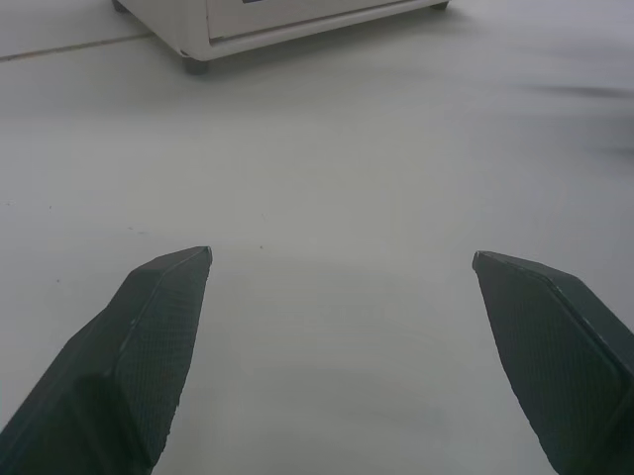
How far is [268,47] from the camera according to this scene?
27.4 centimetres

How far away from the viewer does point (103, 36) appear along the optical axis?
0.275m

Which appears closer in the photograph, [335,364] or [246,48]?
[335,364]

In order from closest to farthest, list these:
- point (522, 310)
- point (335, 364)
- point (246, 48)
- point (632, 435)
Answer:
point (632, 435) < point (522, 310) < point (335, 364) < point (246, 48)

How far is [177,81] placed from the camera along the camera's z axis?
234 millimetres

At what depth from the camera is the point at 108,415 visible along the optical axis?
58 mm

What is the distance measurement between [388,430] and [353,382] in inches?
0.71

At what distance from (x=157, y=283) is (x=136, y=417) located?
22 millimetres

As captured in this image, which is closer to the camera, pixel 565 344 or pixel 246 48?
pixel 565 344

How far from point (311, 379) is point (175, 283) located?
0.052 meters

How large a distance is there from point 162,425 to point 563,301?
0.075m

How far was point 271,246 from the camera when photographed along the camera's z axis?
156mm

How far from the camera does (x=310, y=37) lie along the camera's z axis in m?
0.290

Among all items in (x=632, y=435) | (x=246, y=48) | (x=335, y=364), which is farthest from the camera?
(x=246, y=48)

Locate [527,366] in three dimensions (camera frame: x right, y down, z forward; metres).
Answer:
(0.040, 0.025, 0.074)

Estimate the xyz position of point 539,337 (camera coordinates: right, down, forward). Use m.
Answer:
(0.041, 0.018, 0.072)

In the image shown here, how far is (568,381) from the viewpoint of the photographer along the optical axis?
0.064m

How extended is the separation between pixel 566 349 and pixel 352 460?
0.054 meters

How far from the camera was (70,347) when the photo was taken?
0.200 feet

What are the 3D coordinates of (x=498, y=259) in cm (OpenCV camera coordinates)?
(4.1, 0.5, 8.8)

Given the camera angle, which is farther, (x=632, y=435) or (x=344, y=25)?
(x=344, y=25)

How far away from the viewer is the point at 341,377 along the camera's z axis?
11.3 cm
